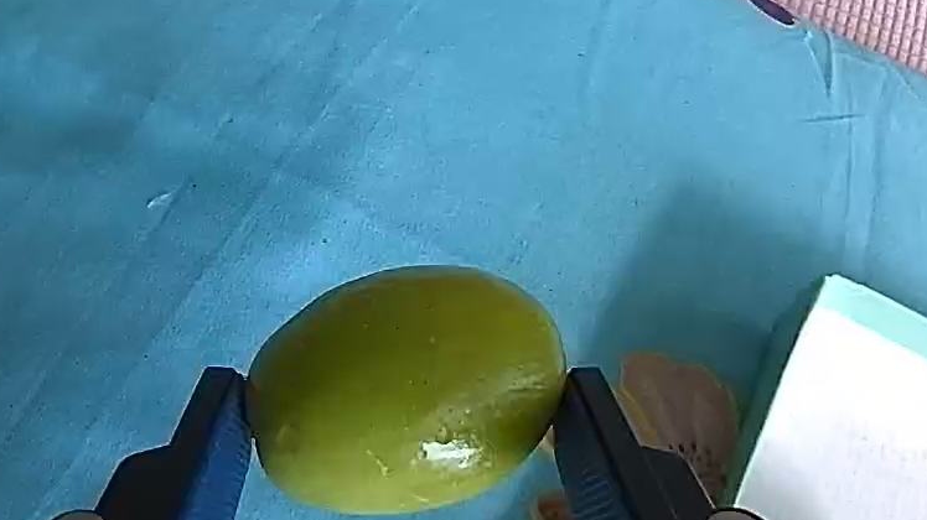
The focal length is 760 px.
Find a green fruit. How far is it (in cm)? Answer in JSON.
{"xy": [409, 388], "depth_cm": 10.3}
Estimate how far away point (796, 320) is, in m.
0.18
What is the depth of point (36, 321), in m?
0.19
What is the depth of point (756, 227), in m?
0.23
